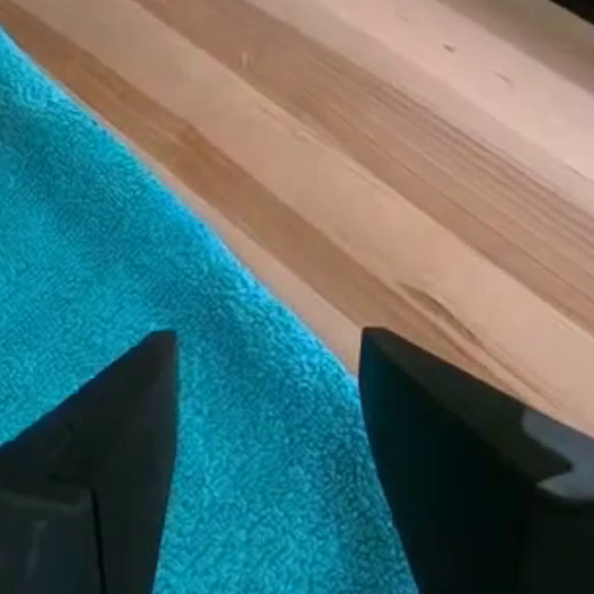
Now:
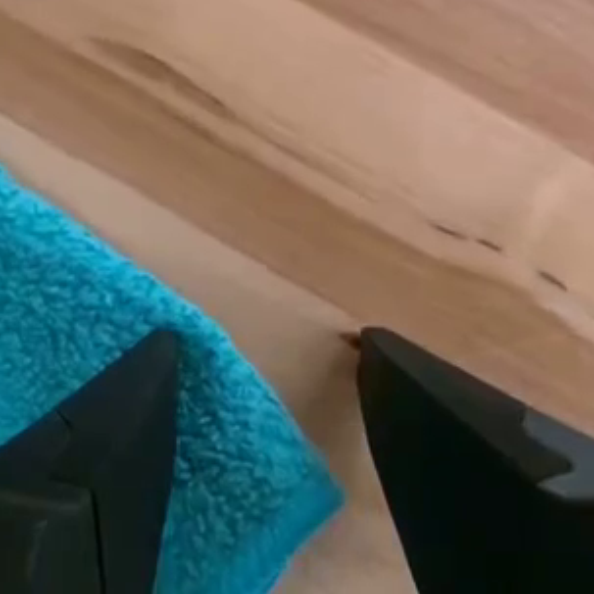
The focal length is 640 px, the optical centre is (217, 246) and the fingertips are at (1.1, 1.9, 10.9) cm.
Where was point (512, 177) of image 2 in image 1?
out of view
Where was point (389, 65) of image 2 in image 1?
[576, 334]
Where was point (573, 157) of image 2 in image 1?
out of view
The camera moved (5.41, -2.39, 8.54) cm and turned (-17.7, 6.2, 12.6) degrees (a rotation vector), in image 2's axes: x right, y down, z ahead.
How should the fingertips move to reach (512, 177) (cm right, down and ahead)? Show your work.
Match in image 1: out of view, so can't triangulate
Depth: about 11.4 cm
Right of the camera = (x - centre x) * depth / focal length = (512 - 217) * 11.4 / 640 = 5.3 cm
Down from the camera = (y - centre y) * depth / focal length = (177 - 246) * 11.4 / 640 = -1.2 cm
From the fingertips = (right, down, depth) - fingertips = (5.3, -1.2, 11.4) - (1.1, 1.9, 10.9) = (4.2, -3.1, 0.5) cm
Between the fingers? no
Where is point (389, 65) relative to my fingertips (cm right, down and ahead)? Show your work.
Match in image 1: (576, 334)
Lens distortion: small
Without the rotation = (576, 334) rotated by (17.7, -6.2, -12.6) degrees = (486, 65)
Disparity in x = 486 - 389 = 97 px
Pixels from centre = 486 - 217 = 269 px
Depth = (focal length * move right - pixels from centre * move ahead) / disparity = (640 * 5.41 - 269 * 8.54) / 97 = (3462.4 - 2297.26) / 97 = 1165.14 / 97 = 12.0 cm
Right of the camera = (x - centre x) * depth / focal length = (389 - 217) * 12.0 / 640 = 3.2 cm
Down from the camera = (y - centre y) * depth / focal length = (65 - 246) * 12.0 / 640 = -3.4 cm
From the fingertips = (right, down, depth) - fingertips = (3.2, -3.4, 12.0) - (1.1, 1.9, 10.9) = (2.1, -5.3, 1.1) cm
Between the fingers? no
